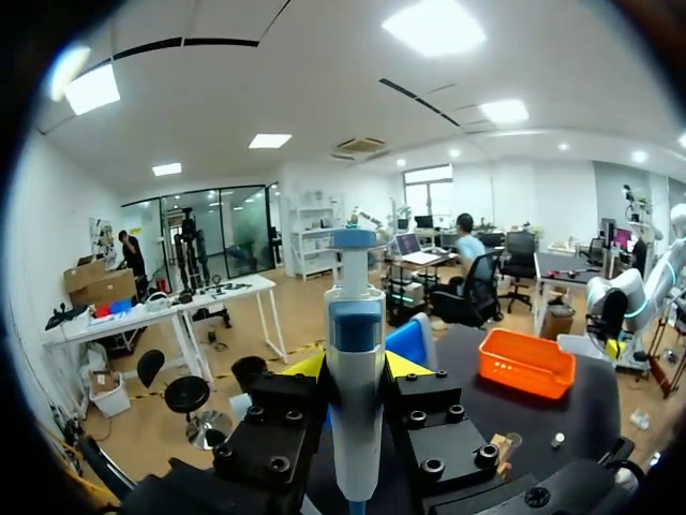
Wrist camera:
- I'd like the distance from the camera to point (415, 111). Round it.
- Around 96 in
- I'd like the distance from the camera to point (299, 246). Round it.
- Around 178 in
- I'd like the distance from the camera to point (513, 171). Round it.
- Around 148 in
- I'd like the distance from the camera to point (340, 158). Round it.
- Around 171 in
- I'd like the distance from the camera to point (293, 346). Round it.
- Around 84 in
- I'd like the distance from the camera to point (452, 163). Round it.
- Around 195 in
